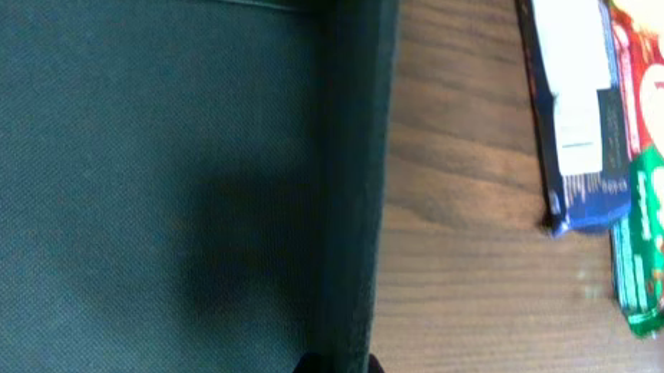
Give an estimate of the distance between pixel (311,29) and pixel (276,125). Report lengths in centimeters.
3.4
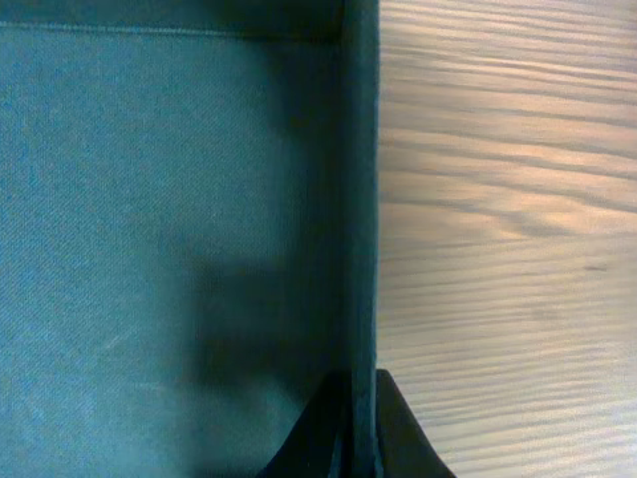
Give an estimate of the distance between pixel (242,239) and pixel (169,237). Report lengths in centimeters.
2.3
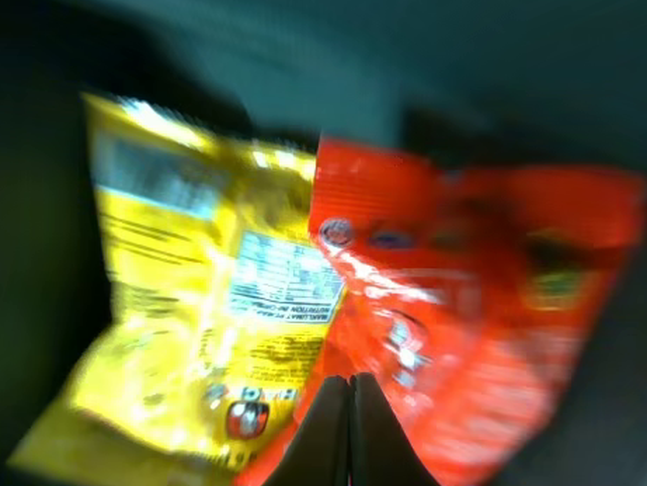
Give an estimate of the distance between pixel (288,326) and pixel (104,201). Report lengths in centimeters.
7.7
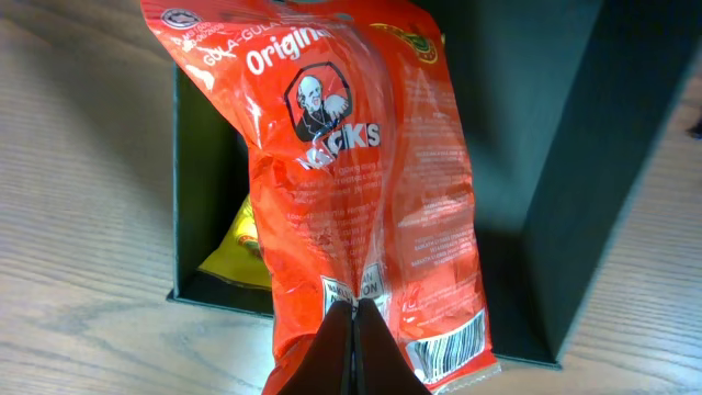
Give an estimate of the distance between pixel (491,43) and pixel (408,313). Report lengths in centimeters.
16.1
